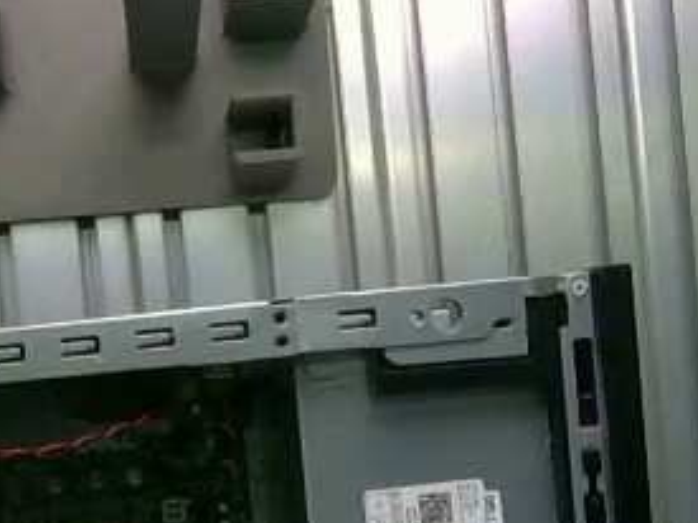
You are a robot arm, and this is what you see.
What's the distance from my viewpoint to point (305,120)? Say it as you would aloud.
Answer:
Forty-eight centimetres
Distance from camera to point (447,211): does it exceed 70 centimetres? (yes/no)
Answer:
No
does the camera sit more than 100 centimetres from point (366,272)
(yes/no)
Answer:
No
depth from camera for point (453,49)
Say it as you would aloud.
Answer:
Fifty centimetres
